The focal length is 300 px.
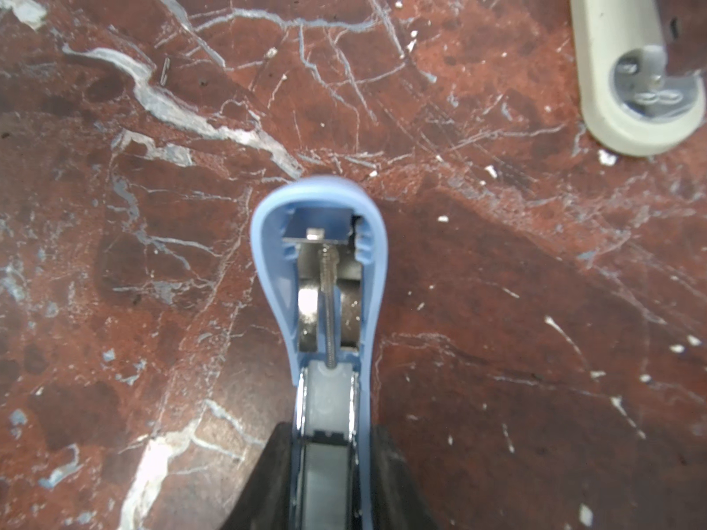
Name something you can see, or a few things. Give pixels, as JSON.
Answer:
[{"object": "light-blue stapler", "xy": [327, 275]}]

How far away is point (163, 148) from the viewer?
117 mm

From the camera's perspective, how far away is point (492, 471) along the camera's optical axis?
0.100 metres

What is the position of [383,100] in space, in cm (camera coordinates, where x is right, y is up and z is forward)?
(1.1, 6.2, 12.4)

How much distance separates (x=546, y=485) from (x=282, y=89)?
16.4 cm

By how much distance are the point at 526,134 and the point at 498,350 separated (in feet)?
0.256

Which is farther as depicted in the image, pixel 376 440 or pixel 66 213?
pixel 66 213

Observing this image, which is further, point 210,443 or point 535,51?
point 535,51

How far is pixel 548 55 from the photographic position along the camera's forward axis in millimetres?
129

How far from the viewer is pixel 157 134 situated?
0.389 ft

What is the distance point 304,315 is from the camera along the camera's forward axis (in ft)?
0.243

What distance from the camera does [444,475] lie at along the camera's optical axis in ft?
0.324

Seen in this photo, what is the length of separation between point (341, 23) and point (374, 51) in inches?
0.77

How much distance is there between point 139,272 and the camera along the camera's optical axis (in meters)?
0.108

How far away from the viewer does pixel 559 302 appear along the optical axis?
0.363 ft

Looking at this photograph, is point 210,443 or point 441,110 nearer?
point 210,443

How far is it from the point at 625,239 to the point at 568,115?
49 mm

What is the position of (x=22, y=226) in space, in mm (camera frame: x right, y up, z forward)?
(-135, 15, 110)
